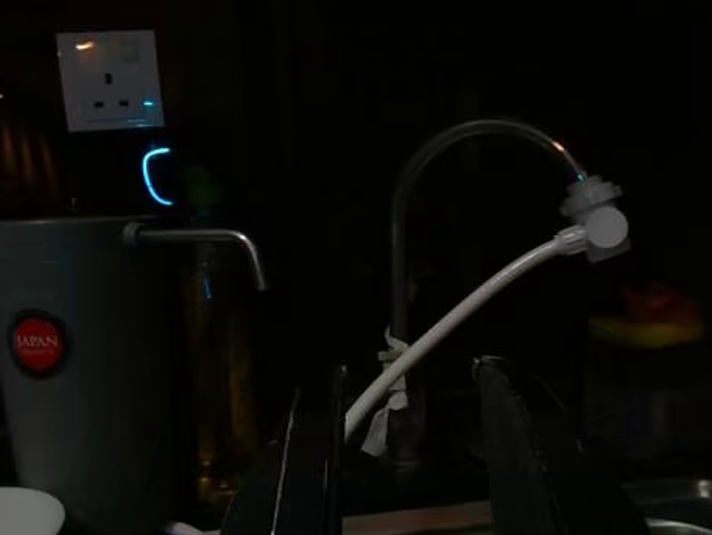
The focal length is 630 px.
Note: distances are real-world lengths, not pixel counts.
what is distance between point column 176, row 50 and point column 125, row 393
Roughly 30.7 cm
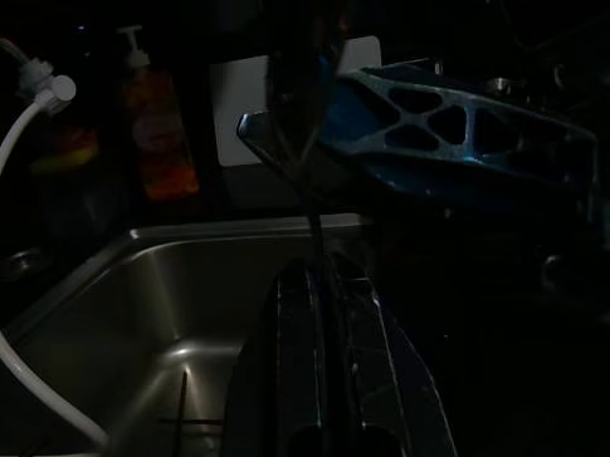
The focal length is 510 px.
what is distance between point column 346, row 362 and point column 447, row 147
Roughly 4.8 cm
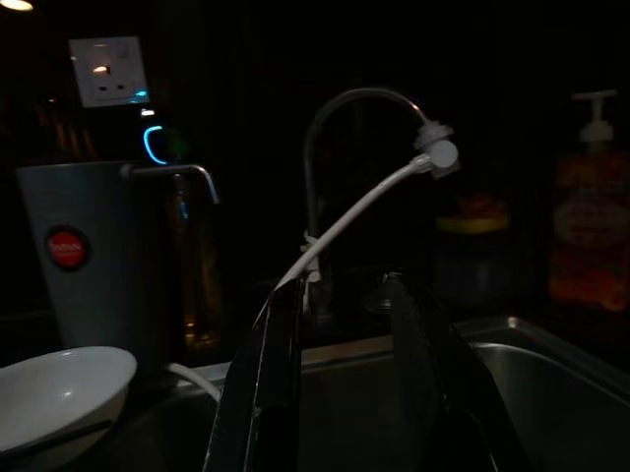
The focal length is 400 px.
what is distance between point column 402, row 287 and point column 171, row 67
Roughly 53.6 cm
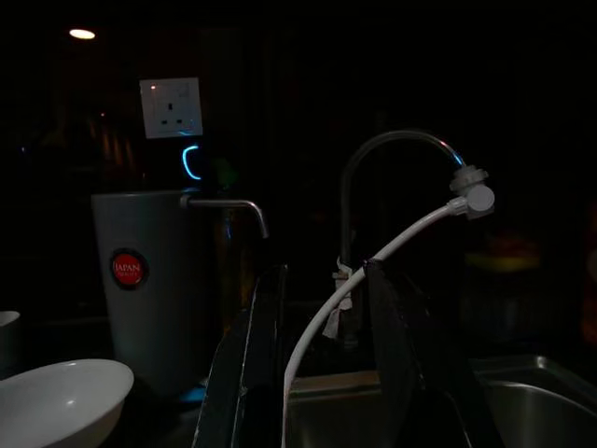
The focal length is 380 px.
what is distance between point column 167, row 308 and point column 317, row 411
Roughly 22.8 cm
